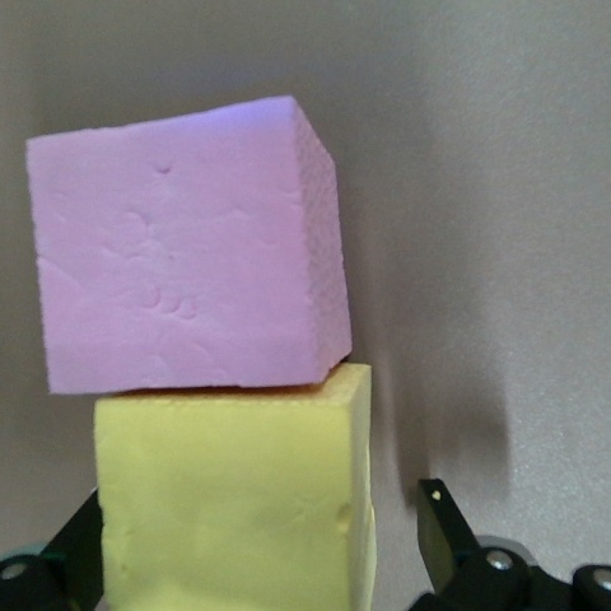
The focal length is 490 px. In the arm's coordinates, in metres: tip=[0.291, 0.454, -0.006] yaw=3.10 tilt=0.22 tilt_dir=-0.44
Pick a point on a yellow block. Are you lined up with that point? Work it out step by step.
Yellow block: pixel (236, 490)
Spot straight below the gripper: (273, 486)
Offset right in the picture ≈ 0.008 m (as if seen from straight overhead; perspective puts the point's pixel left of the landing spot)
Offset up in the picture ≈ 0.023 m
Picture right, in the arm's axes = (cos(yaw), sin(yaw)) = (cos(3.10), sin(3.10)) = (-0.999, 0.042)
Picture up, in the arm's axes = (-sin(yaw), cos(yaw)) = (-0.042, -0.999)
Move = offset right × picture right + offset up × picture up = 0.008 × (-0.999, 0.042) + 0.023 × (-0.042, -0.999) = (-0.009, -0.023) m
New position = tip + move = (0.291, 0.454) + (-0.009, -0.023) = (0.282, 0.431) m
Distance to move = √((-0.009)² + (-0.023)²) = 0.025 m
Lined up (within 0.02 m)? 0.025 ≥ 0.02, so no
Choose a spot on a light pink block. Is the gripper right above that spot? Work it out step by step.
Light pink block: pixel (189, 229)
Spot straight below the gripper: (273, 486)
Offset right in the picture ≈ -0.002 m
Offset up in the picture ≈ 0.078 m
Picture right, in the arm's axes = (cos(yaw), sin(yaw)) = (cos(3.10), sin(3.10)) = (-0.999, 0.042)
Picture up, in the arm's axes = (-sin(yaw), cos(yaw)) = (-0.042, -0.999)
Move = offset right × picture right + offset up × picture up = -0.002 × (-0.999, 0.042) + 0.078 × (-0.042, -0.999) = (-0.001, -0.078) m
New position = tip + move = (0.291, 0.454) + (-0.001, -0.078) = (0.290, 0.376) m
Distance to move = √((-0.001)² + (-0.078)²) = 0.078 m
Lined up (within 0.02 m)? 0.078 ≥ 0.02, so no
